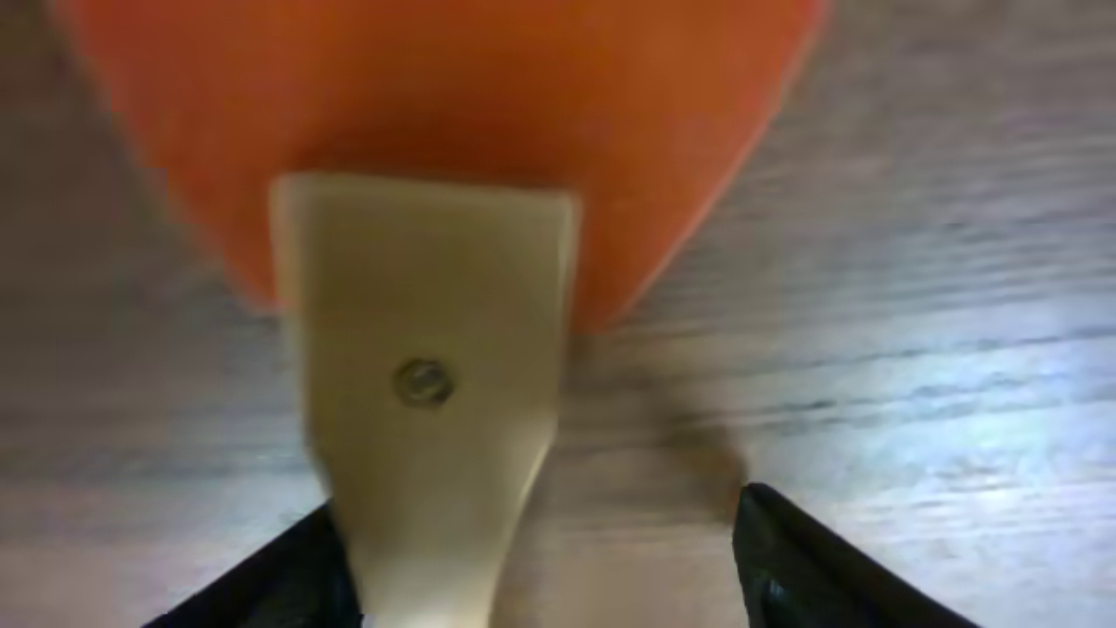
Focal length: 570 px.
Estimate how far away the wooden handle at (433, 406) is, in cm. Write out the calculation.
True span ≈ 3.0 cm
Endpoints: (304, 396), (554, 417)
Apparent span = √((554 − 304)² + (417 − 396)²) = 251 px
Distance = focal length × true span / apparent span = 570 × 3.0 / 251 = 6.8 cm
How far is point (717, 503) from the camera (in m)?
0.099
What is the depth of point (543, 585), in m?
0.105
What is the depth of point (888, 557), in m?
0.104
